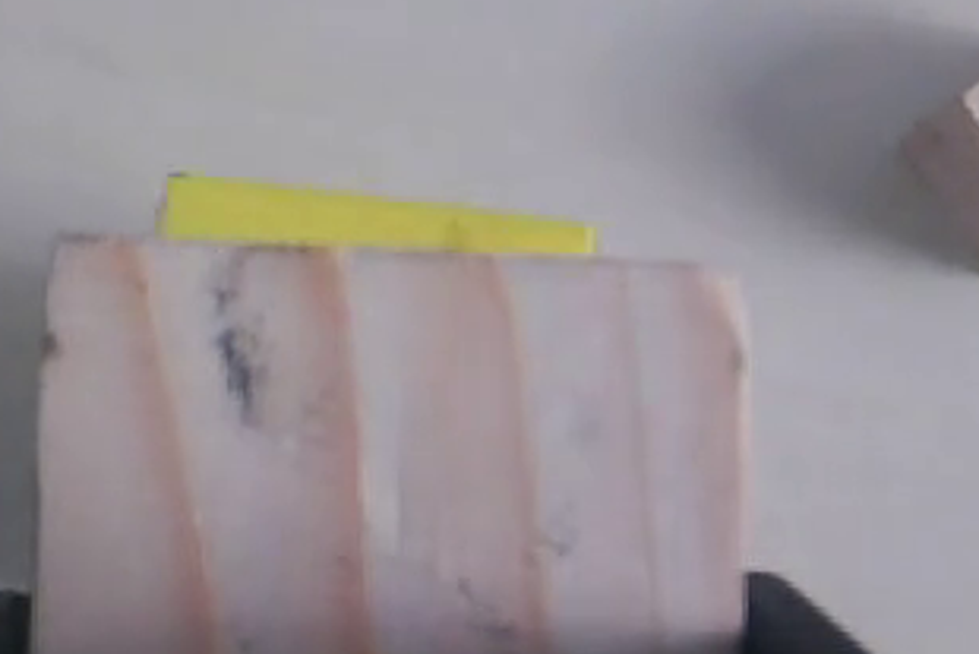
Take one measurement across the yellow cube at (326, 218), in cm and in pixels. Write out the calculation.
Physical size ≈ 5.9 cm
Edges: (164, 205), (595, 241)
Size in pixels = √((595 - 164)² + (241 - 205)²) = 433 px
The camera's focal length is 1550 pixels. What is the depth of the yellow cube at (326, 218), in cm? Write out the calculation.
Distance from the camera = focal length · physical size / size in pixels = 1550 · 5.9 / 433 = 21.1 cm
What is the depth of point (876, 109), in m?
0.357
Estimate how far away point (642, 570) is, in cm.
10.3
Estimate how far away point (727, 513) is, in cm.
10.4
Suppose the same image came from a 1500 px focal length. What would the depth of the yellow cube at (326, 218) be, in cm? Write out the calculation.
Distance from the camera = focal length · physical size / size in pixels = 1500 · 5.9 / 433 = 20.4 cm
